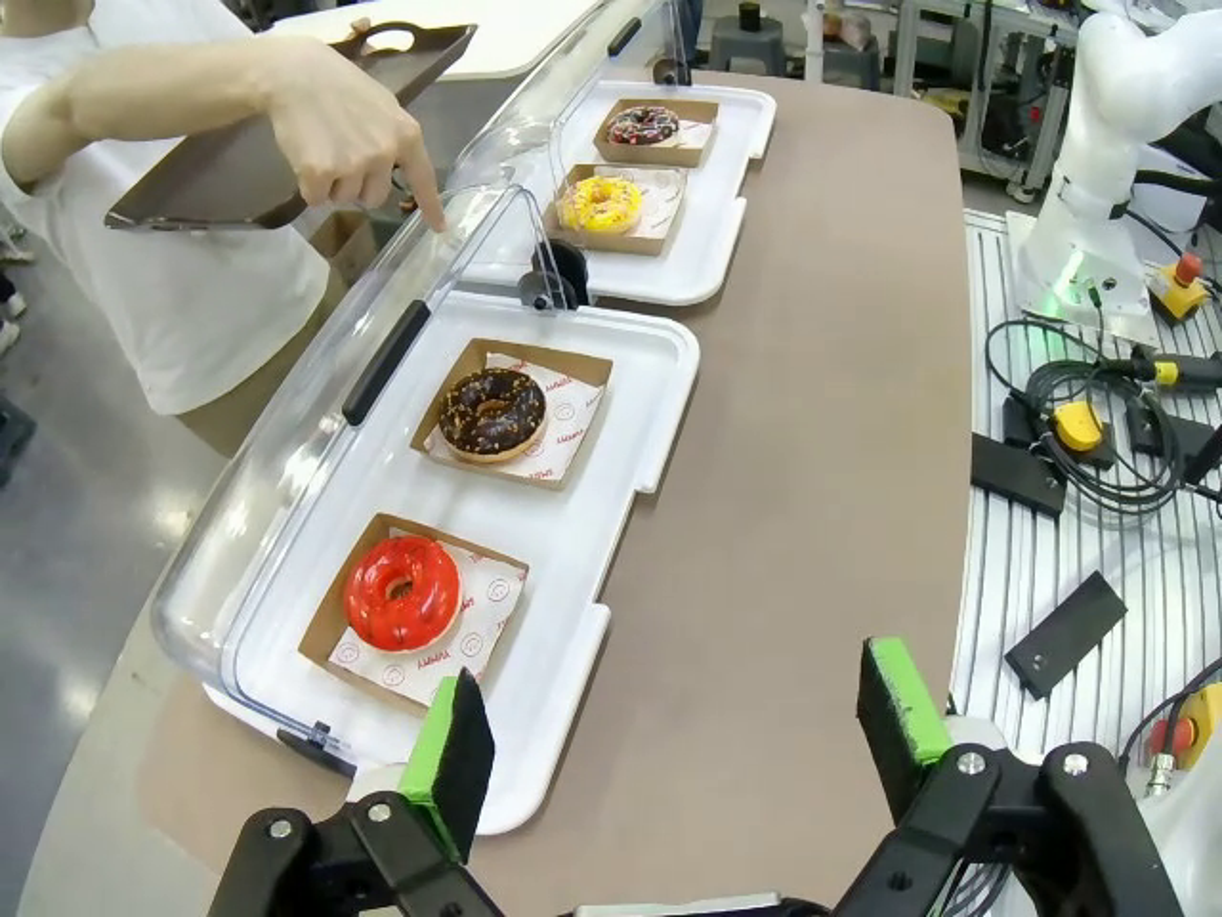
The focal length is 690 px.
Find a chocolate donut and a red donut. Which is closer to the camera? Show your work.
Chocolate donut: pixel (493, 409), depth ≈ 58.5 cm
Red donut: pixel (401, 591), depth ≈ 50.2 cm
Depths: 50.2 < 58.5
Closer: red donut
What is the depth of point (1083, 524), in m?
0.636
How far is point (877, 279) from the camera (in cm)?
66.4
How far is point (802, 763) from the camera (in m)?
0.425
